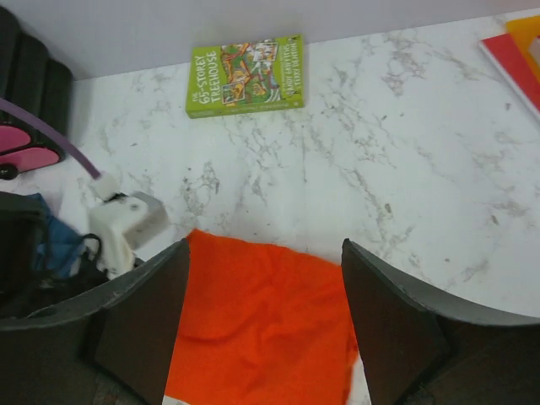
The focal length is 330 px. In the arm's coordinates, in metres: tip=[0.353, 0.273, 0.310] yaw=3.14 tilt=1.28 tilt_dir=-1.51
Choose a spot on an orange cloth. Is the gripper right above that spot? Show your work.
Orange cloth: at (265, 337)
Going straight down, the gripper lands at: (315, 308)
Error right in the picture ~ -0.060 m
Error up in the picture ~ -0.030 m
Picture right, in the arm's axes = (cos(yaw), sin(yaw)) = (cos(3.14), sin(3.14)) = (-1.000, 0.002)
Picture up, in the arm's axes = (-sin(yaw), cos(yaw)) = (-0.002, -1.000)
Move = error right * picture right + error up * picture up = -0.060 * (-1.000, 0.002) + (-0.030) * (-0.002, -1.000) = (0.060, 0.030) m
New position = tip + move = (0.353, 0.273) + (0.060, 0.030) = (0.413, 0.303) m
Length of the move = sqrt(0.060**2 + 0.030**2) = 0.067 m
Lined up (within 0.02 m)? 0.067 >= 0.02, so no
